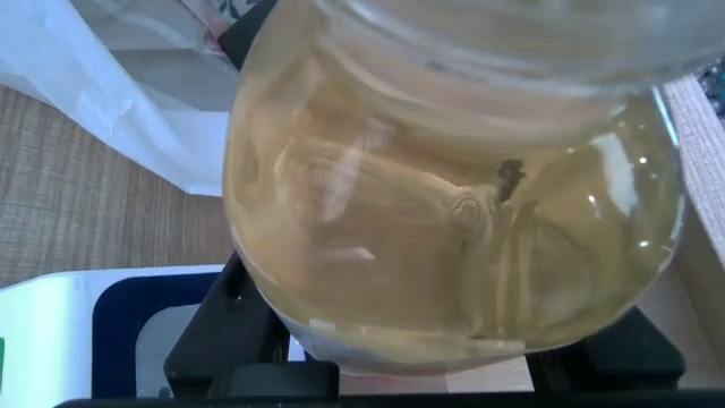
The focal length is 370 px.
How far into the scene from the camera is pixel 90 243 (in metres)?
0.165

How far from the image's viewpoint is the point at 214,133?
0.199 metres

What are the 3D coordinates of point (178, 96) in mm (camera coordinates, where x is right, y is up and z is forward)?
(-112, 64, 222)

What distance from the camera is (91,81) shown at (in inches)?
5.36

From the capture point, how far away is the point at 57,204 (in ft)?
0.522

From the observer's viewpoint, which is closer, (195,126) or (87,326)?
(87,326)

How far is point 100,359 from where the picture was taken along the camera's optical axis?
107 mm

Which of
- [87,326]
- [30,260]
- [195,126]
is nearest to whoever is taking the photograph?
[87,326]

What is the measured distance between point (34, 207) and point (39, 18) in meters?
0.076

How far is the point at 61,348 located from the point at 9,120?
0.379 feet

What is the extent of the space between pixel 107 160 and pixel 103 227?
0.115 feet

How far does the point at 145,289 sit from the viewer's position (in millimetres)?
123

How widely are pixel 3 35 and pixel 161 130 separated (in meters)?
0.055

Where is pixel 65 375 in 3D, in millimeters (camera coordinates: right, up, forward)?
(-80, -46, 97)

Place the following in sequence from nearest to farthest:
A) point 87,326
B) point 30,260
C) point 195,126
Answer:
point 87,326 → point 30,260 → point 195,126

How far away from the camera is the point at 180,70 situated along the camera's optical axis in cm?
23.3

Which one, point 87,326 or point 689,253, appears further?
point 689,253

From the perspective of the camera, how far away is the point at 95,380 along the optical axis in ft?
0.344

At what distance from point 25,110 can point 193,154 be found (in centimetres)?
7.1

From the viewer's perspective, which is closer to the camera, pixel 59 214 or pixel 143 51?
pixel 59 214

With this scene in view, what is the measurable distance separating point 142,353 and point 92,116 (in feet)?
0.296

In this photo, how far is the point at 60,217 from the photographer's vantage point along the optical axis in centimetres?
15.8

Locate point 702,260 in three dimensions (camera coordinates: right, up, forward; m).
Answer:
(0.185, -0.031, 0.201)
